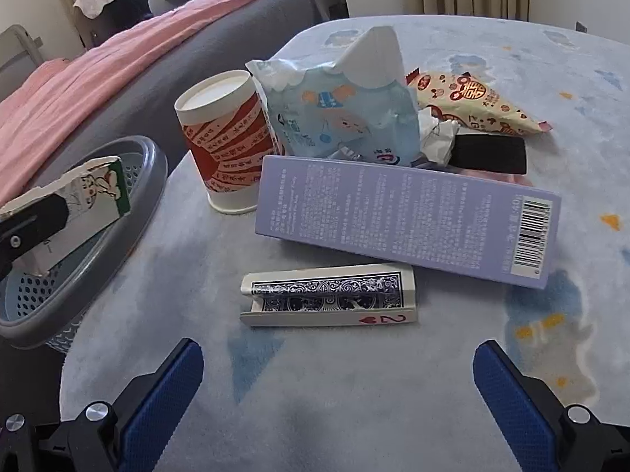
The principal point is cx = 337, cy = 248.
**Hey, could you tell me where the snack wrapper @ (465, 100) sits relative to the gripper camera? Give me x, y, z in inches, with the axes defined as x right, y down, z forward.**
(3.8, -4.5, 9.1)

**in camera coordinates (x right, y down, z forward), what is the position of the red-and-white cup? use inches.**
(-2.7, -3.1, 7.0)

